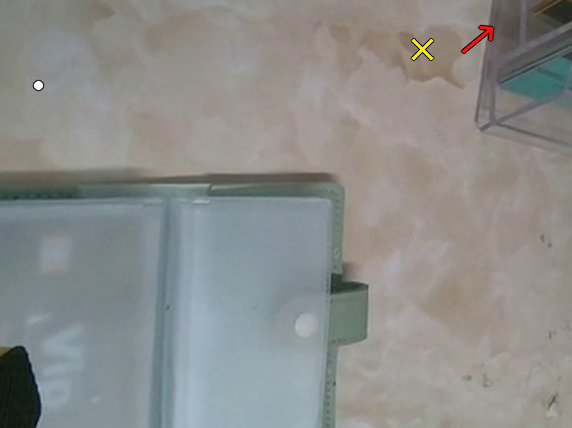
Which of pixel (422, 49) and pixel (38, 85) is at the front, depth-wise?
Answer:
pixel (38, 85)
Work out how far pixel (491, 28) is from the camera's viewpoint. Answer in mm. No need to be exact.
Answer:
about 296 mm
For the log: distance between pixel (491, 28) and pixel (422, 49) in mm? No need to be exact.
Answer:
about 47 mm
